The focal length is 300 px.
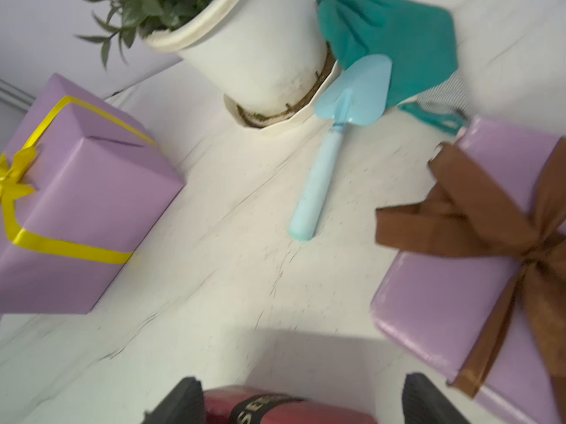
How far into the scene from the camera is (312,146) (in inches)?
12.87

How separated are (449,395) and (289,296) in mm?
149

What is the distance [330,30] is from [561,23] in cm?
19.1

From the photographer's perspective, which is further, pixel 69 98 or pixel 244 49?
pixel 69 98

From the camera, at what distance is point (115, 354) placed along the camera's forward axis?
0.398m

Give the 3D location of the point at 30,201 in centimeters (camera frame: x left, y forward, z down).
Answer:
(27.0, 33.3, -0.9)

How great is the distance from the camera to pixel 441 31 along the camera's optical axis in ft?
0.857

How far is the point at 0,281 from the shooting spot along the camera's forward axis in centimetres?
34.5

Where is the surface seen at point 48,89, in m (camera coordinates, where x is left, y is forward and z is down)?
(0.296, 0.398, -0.145)

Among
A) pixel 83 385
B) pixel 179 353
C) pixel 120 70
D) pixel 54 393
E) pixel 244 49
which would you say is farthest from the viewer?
pixel 120 70

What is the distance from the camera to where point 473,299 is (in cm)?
14.5

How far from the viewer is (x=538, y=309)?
0.127m

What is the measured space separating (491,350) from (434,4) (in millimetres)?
307

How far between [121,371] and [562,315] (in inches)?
17.53

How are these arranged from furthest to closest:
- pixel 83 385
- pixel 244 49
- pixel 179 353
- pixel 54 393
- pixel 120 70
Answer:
pixel 120 70 → pixel 54 393 → pixel 83 385 → pixel 179 353 → pixel 244 49

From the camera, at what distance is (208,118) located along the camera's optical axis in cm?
43.8

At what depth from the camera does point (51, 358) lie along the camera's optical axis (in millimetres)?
474

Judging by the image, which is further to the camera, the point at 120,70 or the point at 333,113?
the point at 120,70

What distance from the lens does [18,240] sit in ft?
1.093

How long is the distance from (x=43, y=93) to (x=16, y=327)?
41.7 cm

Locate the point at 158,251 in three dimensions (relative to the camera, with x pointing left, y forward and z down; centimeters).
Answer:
(16.8, 41.2, 5.1)

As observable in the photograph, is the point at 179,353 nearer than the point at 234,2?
No

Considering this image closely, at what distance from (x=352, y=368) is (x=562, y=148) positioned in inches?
7.81
